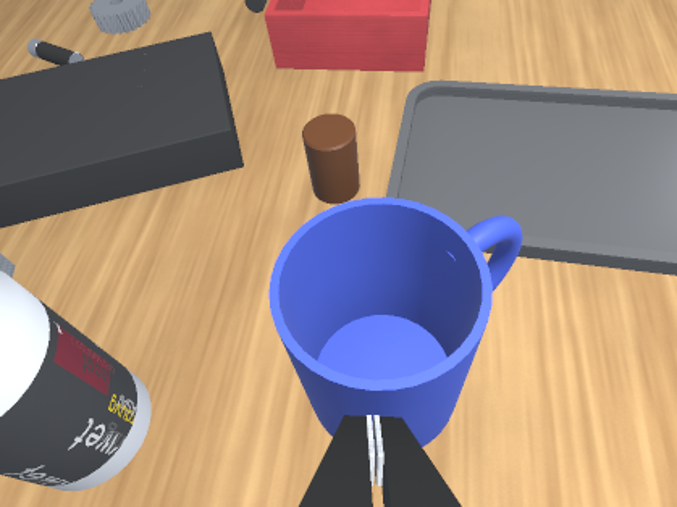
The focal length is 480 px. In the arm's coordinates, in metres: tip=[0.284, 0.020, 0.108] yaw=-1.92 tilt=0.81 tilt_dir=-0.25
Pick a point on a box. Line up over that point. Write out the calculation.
Box: pixel (81, 134)
Spot straight below the gripper: (377, 471)
Gap right in the picture ~ -0.178 m
Gap up in the picture ~ 0.182 m
Picture right, in the arm's axes = (cos(yaw), sin(yaw)) = (cos(-1.92), sin(-1.92)) = (-0.342, -0.940)
Picture up, in the arm's axes = (-sin(yaw), cos(yaw)) = (0.940, -0.342)
Move = gap right * picture right + gap up * picture up = -0.178 * (-0.342, -0.940) + 0.182 * (0.940, -0.342) = (0.232, 0.105) m
New position = tip + move = (0.284, 0.020) + (0.232, 0.105) = (0.516, 0.125) m
Length of the move = sqrt(0.232**2 + 0.105**2) = 0.255 m
Lined up before moving (within 0.02 m)? 0.255 >= 0.02, so no
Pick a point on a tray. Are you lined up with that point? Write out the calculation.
Tray: pixel (601, 176)
Spot straight below the gripper: (377, 471)
Gap right in the picture ~ 0.132 m
Gap up in the picture ~ 0.161 m
Picture right, in the arm's axes = (cos(yaw), sin(yaw)) = (cos(-1.92), sin(-1.92)) = (-0.342, -0.940)
Picture up, in the arm's axes = (-sin(yaw), cos(yaw)) = (0.940, -0.342)
Move = gap right * picture right + gap up * picture up = 0.132 * (-0.342, -0.940) + 0.161 * (0.940, -0.342) = (0.106, -0.179) m
New position = tip + move = (0.284, 0.020) + (0.106, -0.179) = (0.390, -0.159) m
Length of the move = sqrt(0.106**2 + (-0.179)**2) = 0.208 m
Lined up (within 0.02 m)? 0.208 >= 0.02, so no
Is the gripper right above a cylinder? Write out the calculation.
Cylinder: pixel (332, 157)
Spot straight below the gripper: (377, 471)
Gap right in the picture ~ -0.022 m
Gap up in the picture ~ 0.147 m
Picture right, in the arm's axes = (cos(yaw), sin(yaw)) = (cos(-1.92), sin(-1.92)) = (-0.342, -0.940)
Picture up, in the arm's axes = (-sin(yaw), cos(yaw)) = (0.940, -0.342)
Move = gap right * picture right + gap up * picture up = -0.022 * (-0.342, -0.940) + 0.147 * (0.940, -0.342) = (0.146, -0.030) m
New position = tip + move = (0.284, 0.020) + (0.146, -0.030) = (0.430, -0.010) m
Length of the move = sqrt(0.146**2 + (-0.030)**2) = 0.149 m
Lined up (within 0.02 m)? 0.149 >= 0.02, so no
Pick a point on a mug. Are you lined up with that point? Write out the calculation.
Mug: pixel (388, 307)
Spot straight below the gripper: (377, 471)
Gap right in the picture ~ 0.007 m
Gap up in the picture ~ 0.072 m
Picture right, in the arm's axes = (cos(yaw), sin(yaw)) = (cos(-1.92), sin(-1.92)) = (-0.342, -0.940)
Picture up, in the arm's axes = (-sin(yaw), cos(yaw)) = (0.940, -0.342)
Move = gap right * picture right + gap up * picture up = 0.007 * (-0.342, -0.940) + 0.072 * (0.940, -0.342) = (0.065, -0.031) m
New position = tip + move = (0.284, 0.020) + (0.065, -0.031) = (0.349, -0.011) m
Length of the move = sqrt(0.065**2 + (-0.031)**2) = 0.072 m
Lined up (within 0.02 m)? 0.072 >= 0.02, so no
